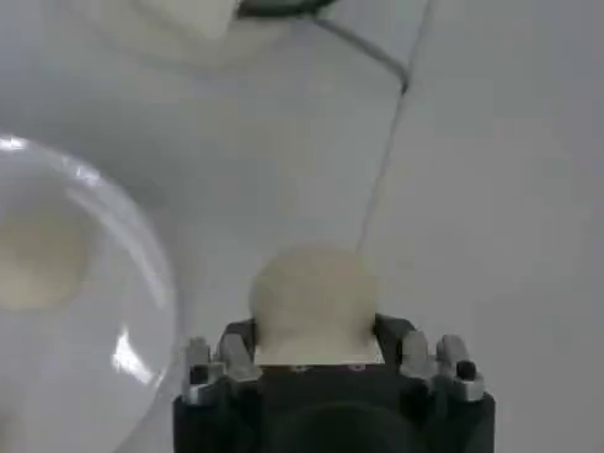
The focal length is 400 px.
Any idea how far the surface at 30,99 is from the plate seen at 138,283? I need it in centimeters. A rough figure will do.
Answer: Approximately 18 cm.
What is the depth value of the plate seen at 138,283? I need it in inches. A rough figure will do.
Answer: Close to 15 in.
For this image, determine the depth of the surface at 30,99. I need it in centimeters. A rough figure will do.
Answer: 34 cm, roughly.
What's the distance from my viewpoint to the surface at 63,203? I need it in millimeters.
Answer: The depth is 340 mm.
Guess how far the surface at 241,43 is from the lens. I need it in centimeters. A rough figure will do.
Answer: About 42 cm.
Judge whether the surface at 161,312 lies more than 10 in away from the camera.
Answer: yes
